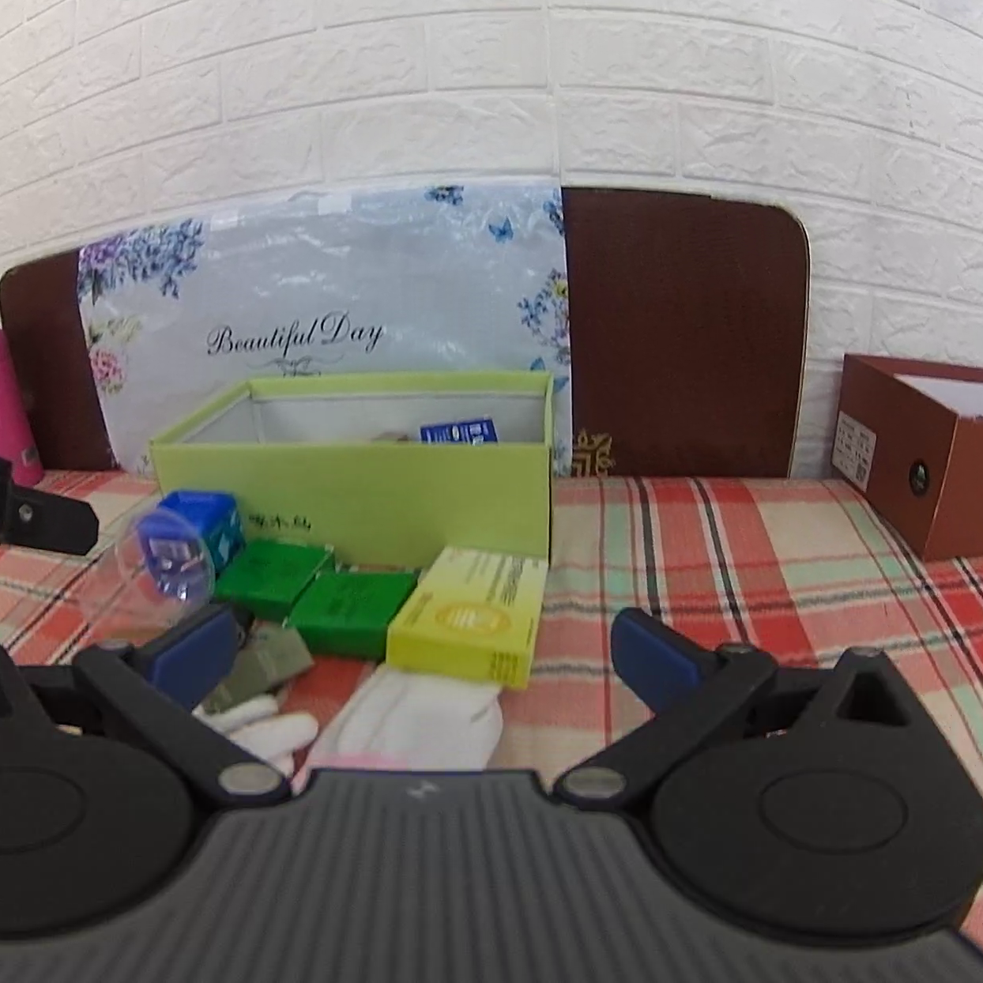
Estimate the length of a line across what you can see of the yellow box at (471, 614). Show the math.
Physical size ≈ 6.6 cm
Opposite edges: (405, 603), (537, 625)
Apparent size = √((537 - 405)² + (625 - 603)²) = 134 px
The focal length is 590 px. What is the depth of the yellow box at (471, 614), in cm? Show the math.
Distance = focal length × physical size / apparent size = 590 × 6.6 / 134 = 29.1 cm
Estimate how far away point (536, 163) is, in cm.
43.6
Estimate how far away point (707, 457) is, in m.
0.475
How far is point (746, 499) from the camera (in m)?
0.416
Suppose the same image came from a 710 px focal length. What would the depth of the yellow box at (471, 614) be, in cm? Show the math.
Distance = focal length × physical size / apparent size = 710 × 6.6 / 134 = 35.0 cm
